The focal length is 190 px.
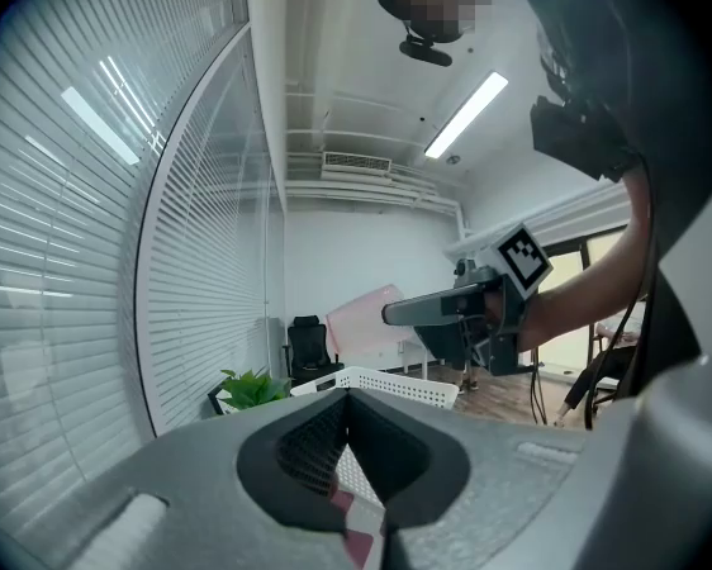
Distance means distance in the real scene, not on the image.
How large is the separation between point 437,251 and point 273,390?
3470mm

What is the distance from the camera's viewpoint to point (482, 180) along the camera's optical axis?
2731mm

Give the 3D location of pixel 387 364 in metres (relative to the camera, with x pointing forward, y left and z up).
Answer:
(2.894, -0.503, -1.266)

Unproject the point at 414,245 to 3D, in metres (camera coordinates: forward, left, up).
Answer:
(3.199, -1.010, 0.691)

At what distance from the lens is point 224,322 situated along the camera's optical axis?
0.628 m

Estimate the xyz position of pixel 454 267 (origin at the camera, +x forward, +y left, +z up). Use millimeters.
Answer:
(3364, -1829, 332)

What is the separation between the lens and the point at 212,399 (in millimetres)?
421

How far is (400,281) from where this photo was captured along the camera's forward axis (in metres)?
3.048

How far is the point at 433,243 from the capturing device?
3302 millimetres

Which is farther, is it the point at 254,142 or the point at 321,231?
the point at 321,231

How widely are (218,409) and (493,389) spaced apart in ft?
9.740

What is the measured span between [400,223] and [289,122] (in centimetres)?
227.2

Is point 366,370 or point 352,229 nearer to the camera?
point 366,370

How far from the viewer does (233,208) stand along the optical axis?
73.2cm

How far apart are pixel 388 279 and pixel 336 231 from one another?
1.105m

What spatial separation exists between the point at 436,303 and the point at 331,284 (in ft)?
8.596

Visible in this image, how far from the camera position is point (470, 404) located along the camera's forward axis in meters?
1.768

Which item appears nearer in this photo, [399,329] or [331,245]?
[399,329]

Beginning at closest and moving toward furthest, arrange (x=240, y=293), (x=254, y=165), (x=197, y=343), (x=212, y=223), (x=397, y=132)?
(x=197, y=343) < (x=212, y=223) < (x=240, y=293) < (x=254, y=165) < (x=397, y=132)

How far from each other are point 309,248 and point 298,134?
1641 millimetres

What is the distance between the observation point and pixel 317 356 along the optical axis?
7.707ft

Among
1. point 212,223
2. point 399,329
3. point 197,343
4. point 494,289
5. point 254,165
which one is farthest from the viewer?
point 254,165

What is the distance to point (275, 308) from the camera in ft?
5.636
